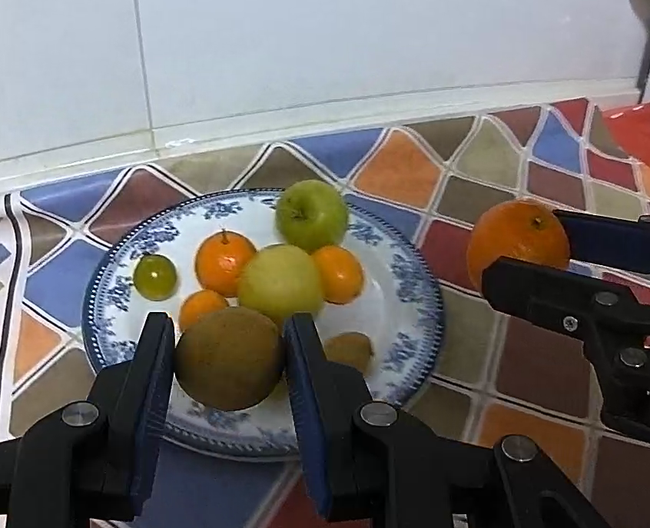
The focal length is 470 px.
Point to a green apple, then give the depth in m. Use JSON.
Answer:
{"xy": [310, 214], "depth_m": 0.303}

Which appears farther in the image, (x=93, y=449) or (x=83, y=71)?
(x=83, y=71)

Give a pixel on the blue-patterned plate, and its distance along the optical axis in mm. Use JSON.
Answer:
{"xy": [418, 299], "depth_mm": 293}

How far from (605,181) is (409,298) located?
0.321m

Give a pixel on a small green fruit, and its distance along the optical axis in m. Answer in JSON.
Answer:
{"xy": [153, 276], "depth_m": 0.272}

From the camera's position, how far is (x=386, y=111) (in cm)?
40.9

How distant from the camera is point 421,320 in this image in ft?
0.918

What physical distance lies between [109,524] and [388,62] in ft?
1.299

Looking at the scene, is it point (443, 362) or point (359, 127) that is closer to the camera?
point (443, 362)

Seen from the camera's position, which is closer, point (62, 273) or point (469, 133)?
point (62, 273)

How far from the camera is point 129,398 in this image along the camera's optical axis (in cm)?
8.6

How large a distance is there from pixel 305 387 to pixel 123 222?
0.278 meters

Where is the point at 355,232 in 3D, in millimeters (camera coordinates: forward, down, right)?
(339, -22, 22)

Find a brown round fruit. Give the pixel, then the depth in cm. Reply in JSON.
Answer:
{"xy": [230, 360], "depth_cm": 11.3}

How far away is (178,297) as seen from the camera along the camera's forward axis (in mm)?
283

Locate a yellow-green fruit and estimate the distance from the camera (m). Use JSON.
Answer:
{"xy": [280, 285], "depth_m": 0.249}

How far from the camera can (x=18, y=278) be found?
0.926 feet

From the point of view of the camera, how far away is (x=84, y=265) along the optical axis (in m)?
0.301

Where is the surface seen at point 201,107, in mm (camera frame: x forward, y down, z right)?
(340, -121, -93)

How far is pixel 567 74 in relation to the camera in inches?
20.15

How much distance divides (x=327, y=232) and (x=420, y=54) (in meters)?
0.211

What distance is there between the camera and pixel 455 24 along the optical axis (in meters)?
0.393
